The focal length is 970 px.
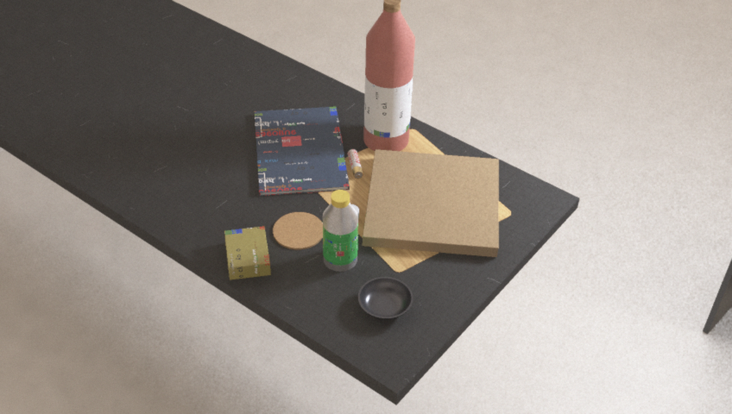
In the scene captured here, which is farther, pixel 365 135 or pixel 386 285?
pixel 365 135

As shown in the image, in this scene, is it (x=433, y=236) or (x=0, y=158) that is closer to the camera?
(x=433, y=236)

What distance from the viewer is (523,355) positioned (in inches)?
89.29

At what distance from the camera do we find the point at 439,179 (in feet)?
5.82

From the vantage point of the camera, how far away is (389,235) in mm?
1667

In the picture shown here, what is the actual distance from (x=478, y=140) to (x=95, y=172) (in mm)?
1335

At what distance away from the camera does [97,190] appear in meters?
1.77

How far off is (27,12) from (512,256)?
4.150 feet

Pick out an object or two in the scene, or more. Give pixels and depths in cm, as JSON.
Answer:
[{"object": "bowl", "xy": [385, 297], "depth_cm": 159.1}, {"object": "bottle", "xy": [388, 80], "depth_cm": 174.4}]

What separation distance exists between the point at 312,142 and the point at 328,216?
33.0 cm

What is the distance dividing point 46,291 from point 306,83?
2.906 feet

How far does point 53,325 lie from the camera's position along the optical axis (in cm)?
230.7

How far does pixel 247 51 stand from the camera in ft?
6.91

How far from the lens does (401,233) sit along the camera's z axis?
5.486ft

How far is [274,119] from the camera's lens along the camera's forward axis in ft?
6.29

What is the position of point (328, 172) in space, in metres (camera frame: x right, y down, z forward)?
(-0.070, -0.065, 1.806)

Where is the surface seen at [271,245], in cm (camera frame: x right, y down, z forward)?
(-16.4, 6.7, 168.0)
